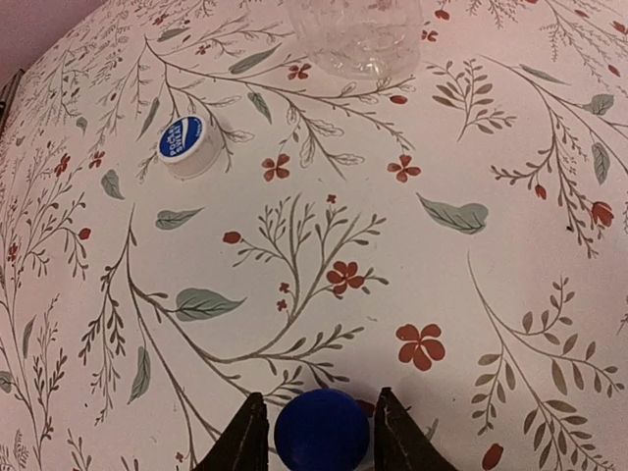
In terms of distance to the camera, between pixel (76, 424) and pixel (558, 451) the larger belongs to pixel (76, 424).
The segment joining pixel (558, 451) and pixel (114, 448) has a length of 0.179 meters.
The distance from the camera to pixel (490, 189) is 0.118 meters.
